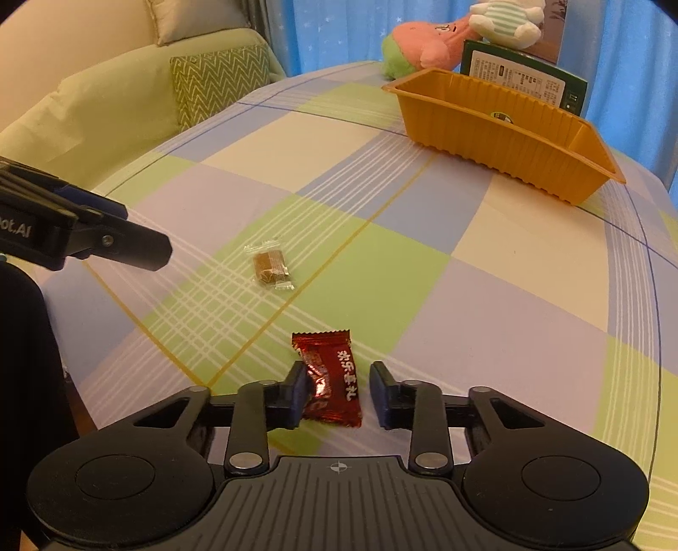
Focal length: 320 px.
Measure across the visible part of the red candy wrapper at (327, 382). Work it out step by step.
True span: about 4.6 cm
Endpoints: (321, 332), (333, 424)
Span in pixels = sqrt((333 - 321)^2 + (424 - 332)^2) = 93 px
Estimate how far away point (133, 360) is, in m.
0.177
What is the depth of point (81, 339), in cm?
18.5
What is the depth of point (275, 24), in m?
1.044
